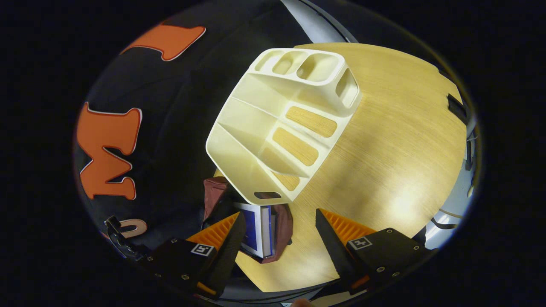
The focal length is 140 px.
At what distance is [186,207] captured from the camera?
2.079 feet

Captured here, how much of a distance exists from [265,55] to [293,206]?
1.400 ft

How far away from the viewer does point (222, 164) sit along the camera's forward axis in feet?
1.104

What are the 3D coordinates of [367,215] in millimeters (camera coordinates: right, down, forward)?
(174, 122, 189)

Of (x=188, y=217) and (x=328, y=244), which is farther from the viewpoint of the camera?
(x=188, y=217)

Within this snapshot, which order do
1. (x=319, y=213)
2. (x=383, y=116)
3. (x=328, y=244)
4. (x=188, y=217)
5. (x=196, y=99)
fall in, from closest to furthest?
(x=328, y=244) < (x=319, y=213) < (x=383, y=116) < (x=196, y=99) < (x=188, y=217)

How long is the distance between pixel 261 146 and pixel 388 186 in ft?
1.177

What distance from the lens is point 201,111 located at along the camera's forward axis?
1.420 feet

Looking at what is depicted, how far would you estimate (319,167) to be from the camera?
28.6 centimetres

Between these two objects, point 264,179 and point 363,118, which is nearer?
point 363,118

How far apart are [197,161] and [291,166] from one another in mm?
444

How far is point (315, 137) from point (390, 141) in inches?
6.75

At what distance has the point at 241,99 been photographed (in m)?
0.305

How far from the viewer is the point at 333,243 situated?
0.078 metres

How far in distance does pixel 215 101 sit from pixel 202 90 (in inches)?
2.90

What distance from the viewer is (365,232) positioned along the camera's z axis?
75 millimetres

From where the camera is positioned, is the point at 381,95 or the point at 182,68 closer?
the point at 381,95

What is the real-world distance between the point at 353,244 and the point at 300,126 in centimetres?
31.4

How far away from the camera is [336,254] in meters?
0.067

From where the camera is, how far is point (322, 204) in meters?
0.264

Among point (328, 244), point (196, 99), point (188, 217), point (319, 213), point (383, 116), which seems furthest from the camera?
point (188, 217)

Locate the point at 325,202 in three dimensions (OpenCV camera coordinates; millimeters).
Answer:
(108, 109, 260)

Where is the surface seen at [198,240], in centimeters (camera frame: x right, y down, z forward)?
(-5.9, 7.4, 7.6)
